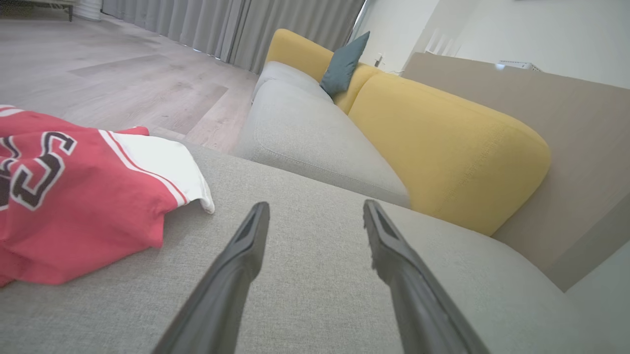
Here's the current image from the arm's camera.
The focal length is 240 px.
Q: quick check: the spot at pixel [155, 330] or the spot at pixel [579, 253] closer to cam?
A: The spot at pixel [155, 330].
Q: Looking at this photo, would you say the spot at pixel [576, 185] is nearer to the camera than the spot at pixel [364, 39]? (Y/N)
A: Y.
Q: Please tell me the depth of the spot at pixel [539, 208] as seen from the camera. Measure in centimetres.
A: Approximately 74.6 cm.
